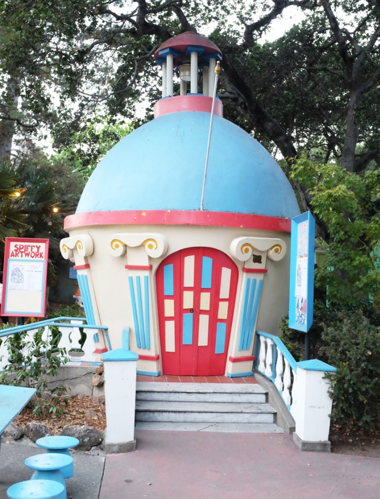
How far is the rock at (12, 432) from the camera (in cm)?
659.0
